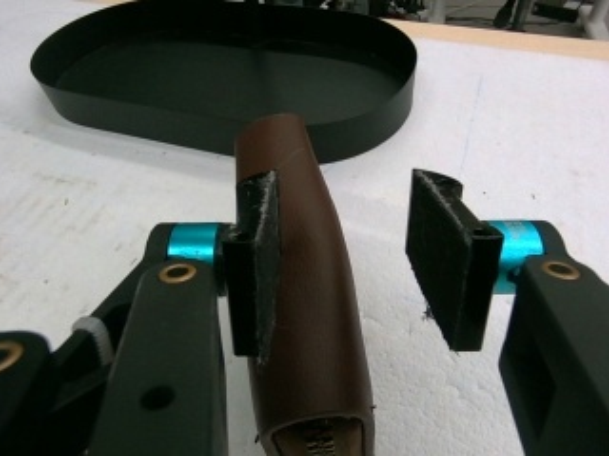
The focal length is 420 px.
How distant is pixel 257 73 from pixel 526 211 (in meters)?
0.224

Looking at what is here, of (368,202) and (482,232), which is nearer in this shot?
(482,232)

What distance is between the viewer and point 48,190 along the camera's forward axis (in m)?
0.258

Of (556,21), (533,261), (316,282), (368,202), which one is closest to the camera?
(533,261)

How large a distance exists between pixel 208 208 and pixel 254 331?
0.169 m

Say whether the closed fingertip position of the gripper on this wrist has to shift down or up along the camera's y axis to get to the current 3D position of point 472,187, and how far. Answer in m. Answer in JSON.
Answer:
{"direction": "up", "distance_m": 0.029}

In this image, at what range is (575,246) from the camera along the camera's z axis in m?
0.199

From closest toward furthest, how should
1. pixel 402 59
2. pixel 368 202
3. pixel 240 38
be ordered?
pixel 368 202 → pixel 402 59 → pixel 240 38

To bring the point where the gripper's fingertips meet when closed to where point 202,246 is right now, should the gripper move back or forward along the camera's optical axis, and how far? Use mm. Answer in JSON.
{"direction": "back", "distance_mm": 29}

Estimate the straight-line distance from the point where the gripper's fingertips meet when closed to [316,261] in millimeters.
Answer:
8

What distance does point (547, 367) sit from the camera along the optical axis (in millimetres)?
68

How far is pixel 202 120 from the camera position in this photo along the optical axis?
9.83 inches

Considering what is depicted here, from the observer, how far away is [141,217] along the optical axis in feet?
0.773

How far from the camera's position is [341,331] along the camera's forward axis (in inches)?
4.07

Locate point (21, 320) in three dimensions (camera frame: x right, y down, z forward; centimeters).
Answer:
(-13.4, 4.4, 19.8)

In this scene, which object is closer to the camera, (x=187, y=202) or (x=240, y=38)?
(x=187, y=202)

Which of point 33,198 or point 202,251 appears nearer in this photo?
point 202,251

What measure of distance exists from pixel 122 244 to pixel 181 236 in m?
0.157

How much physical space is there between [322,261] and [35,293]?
0.168 m

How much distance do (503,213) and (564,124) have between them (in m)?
0.095

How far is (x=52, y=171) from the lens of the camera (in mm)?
270

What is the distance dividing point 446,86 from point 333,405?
0.269 m

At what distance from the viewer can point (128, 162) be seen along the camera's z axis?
27.0 centimetres

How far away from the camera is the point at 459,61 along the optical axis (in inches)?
12.60

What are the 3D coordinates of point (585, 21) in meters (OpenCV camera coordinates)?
(1.076, -0.792, 1.553)

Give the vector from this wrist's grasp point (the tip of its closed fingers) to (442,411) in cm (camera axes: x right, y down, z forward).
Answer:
(4.2, 6.3, 4.3)

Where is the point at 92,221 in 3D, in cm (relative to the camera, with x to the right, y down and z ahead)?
(-12.1, -0.4, 23.7)
